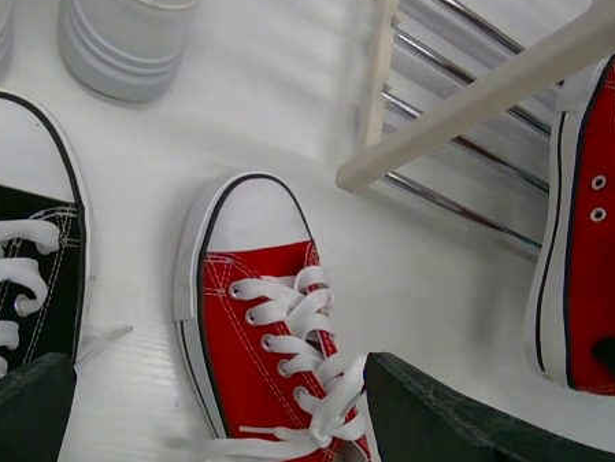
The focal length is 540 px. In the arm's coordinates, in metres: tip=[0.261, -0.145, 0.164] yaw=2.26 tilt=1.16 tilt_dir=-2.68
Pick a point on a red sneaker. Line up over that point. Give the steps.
Red sneaker: pixel (608, 243)
Where the gripper would land: (99, 392)
Gap right in the image ≈ 0.279 m
Gap up in the image ≈ 0.087 m
Image right, in the arm's axes = (cos(yaw), sin(yaw)) = (cos(2.26), sin(2.26)) = (-0.636, 0.772)
Image up, in the arm's axes = (-sin(yaw), cos(yaw)) = (-0.772, -0.636)
Move = gap right × image right + gap up × image up = 0.279 × (-0.636, 0.772) + 0.087 × (-0.772, -0.636) = (-0.245, 0.160) m
Target = tip + move = (0.261, -0.145) + (-0.245, 0.160) = (0.016, 0.015) m
Length of the move = √((-0.245)² + 0.160²) = 0.293 m
Already lined up (within 0.02 m)? 0.293 ≥ 0.02, so no
